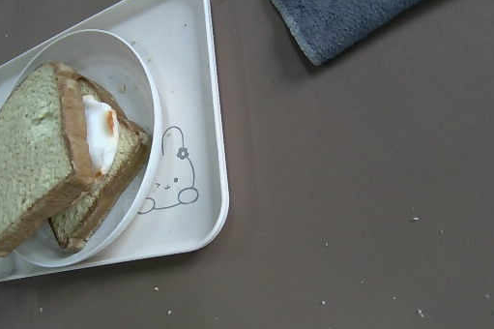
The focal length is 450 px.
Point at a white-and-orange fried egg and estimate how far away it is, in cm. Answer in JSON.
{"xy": [97, 126], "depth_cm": 34.2}
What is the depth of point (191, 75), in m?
0.35
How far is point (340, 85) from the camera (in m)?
0.28
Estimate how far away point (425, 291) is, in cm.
24.1
